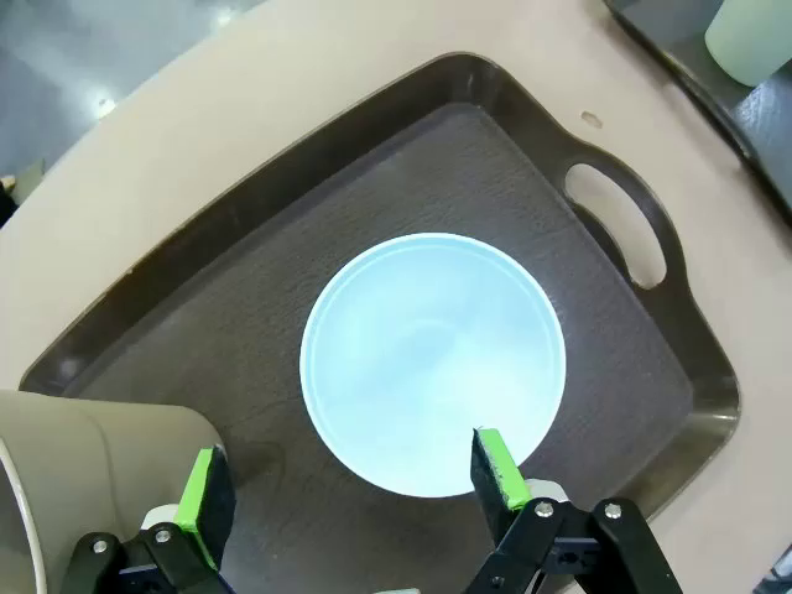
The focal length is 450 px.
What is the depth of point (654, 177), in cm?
25.6
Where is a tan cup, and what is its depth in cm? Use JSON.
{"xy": [87, 459], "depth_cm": 12.0}
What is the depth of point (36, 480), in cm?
8.9
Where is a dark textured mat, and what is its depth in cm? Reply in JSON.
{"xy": [224, 311], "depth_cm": 25.3}
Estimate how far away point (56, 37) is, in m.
1.388
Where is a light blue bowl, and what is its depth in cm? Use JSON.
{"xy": [433, 364], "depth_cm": 19.6}
